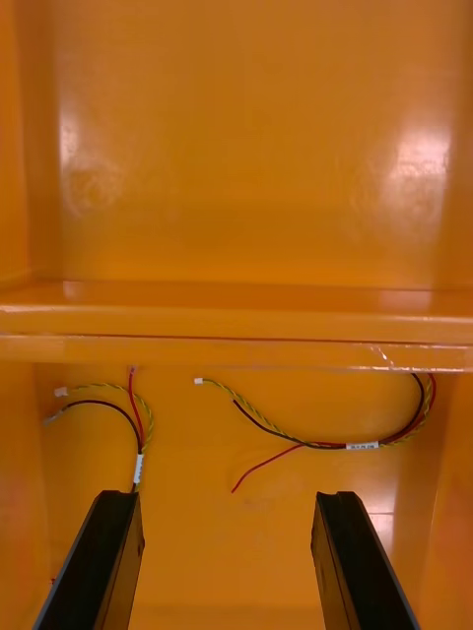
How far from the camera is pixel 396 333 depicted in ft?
0.672

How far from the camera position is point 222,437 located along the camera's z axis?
0.933 ft

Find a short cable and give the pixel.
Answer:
(109, 406)

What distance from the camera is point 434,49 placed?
9.24 inches

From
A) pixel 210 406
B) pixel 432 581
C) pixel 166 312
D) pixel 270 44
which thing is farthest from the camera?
pixel 432 581

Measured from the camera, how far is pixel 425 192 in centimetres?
25.2

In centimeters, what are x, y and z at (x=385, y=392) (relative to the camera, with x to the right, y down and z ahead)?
(11.4, 5.6, 28.0)

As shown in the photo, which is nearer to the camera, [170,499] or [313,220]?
[313,220]

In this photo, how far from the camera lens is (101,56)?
0.231 meters

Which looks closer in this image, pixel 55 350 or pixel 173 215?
pixel 55 350

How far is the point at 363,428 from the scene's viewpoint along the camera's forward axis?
11.25 inches

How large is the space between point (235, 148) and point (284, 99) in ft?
0.137

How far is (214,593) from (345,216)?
0.310 m

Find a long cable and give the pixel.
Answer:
(330, 446)

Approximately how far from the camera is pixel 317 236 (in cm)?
25.7

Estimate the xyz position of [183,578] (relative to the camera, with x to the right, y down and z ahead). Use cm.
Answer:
(-3.5, 21.2, 30.9)

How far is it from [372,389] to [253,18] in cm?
25.2

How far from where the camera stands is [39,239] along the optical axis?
253 millimetres

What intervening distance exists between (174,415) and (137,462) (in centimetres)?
4.5
